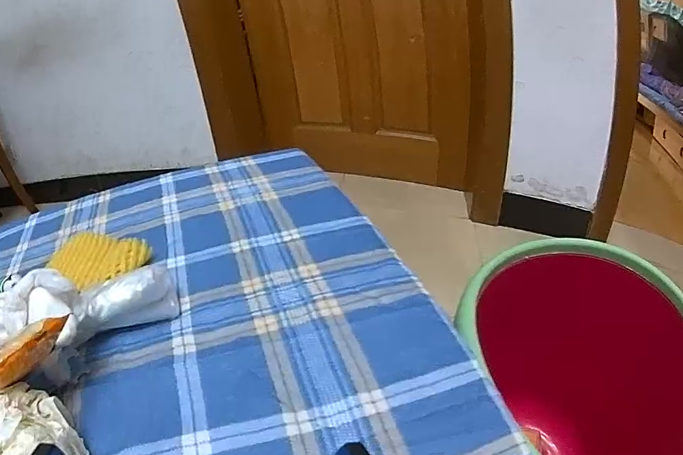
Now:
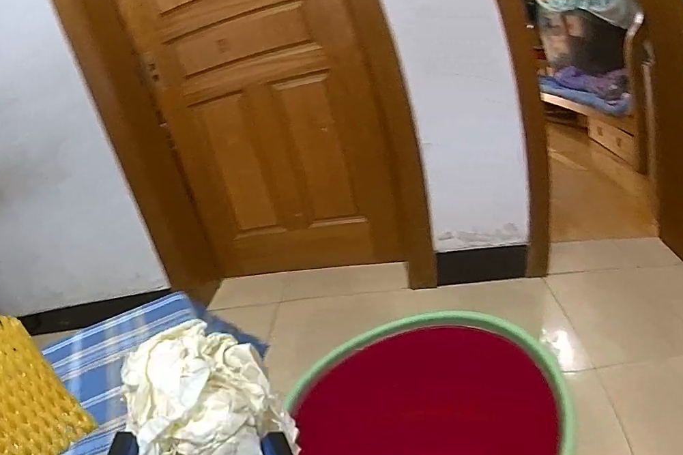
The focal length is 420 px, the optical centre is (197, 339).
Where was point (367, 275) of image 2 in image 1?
[427, 196]
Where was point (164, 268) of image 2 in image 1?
[214, 145]
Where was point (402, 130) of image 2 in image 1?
[498, 62]
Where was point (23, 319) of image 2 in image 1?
[49, 185]
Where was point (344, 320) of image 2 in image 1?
[401, 235]
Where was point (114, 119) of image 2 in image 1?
out of view
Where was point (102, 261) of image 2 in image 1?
[147, 130]
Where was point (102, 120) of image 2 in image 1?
out of view
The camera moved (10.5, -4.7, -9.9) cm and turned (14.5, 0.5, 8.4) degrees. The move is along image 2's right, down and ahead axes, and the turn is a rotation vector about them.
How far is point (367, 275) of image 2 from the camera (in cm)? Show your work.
In image 1: (427, 196)
Lens distortion: too large to triangulate
Depth ~ 145.4 cm
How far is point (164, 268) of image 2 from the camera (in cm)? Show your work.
In image 1: (214, 145)
Lens distortion: too large to triangulate
Depth ~ 157.9 cm
